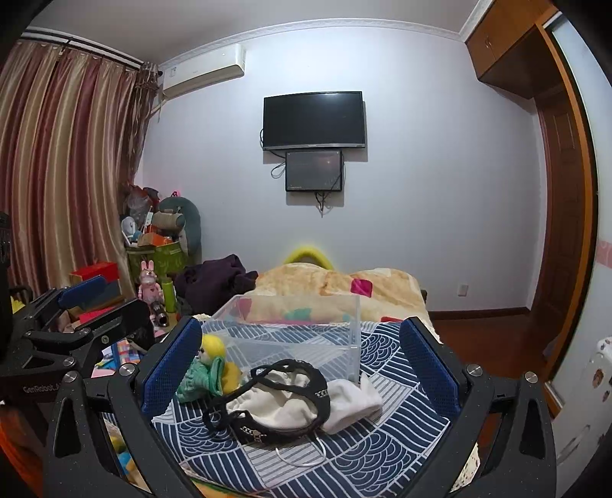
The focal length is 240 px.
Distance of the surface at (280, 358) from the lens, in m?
0.31 meters
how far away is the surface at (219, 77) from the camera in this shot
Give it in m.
1.54 meters
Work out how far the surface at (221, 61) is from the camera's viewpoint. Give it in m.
1.40 meters
